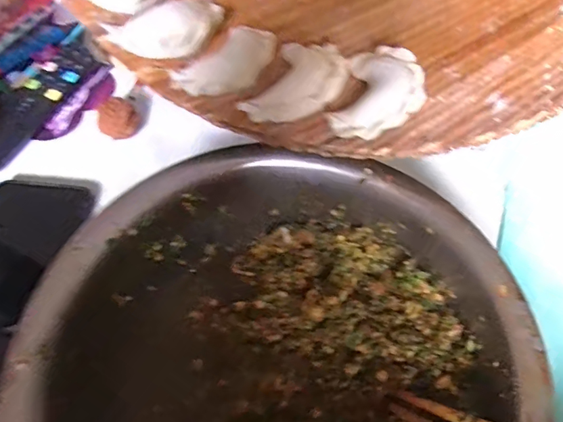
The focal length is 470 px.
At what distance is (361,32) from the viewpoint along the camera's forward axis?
0.941 feet

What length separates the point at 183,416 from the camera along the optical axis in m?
0.30

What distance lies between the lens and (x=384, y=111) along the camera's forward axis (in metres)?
0.24

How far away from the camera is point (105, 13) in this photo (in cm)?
29.2

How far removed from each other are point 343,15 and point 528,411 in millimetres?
251

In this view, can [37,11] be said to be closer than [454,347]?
No

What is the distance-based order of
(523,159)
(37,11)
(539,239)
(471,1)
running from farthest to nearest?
(37,11) > (523,159) > (539,239) > (471,1)

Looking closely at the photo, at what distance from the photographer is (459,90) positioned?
26.8cm

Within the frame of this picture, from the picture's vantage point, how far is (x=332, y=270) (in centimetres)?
31.1

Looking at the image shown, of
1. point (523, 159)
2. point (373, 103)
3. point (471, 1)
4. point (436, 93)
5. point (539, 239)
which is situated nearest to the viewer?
point (373, 103)

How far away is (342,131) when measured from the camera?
247 millimetres

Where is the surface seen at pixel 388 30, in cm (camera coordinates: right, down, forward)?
(6.7, -11.1, 28.7)

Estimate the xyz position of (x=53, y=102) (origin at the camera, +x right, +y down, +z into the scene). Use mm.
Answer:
(-201, -96, 427)

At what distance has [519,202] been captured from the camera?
0.40m

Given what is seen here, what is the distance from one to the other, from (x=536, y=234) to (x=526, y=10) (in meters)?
0.18

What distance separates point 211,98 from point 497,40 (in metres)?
0.18

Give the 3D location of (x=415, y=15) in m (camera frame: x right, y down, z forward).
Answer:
(0.085, -0.124, 0.293)

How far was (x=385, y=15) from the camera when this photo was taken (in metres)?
0.29

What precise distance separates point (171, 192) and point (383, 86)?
5.58 inches

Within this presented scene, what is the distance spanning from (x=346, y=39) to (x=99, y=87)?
27.0cm

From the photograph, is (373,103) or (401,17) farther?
(401,17)

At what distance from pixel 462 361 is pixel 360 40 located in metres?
0.21

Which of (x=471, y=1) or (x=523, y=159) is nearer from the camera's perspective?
(x=471, y=1)
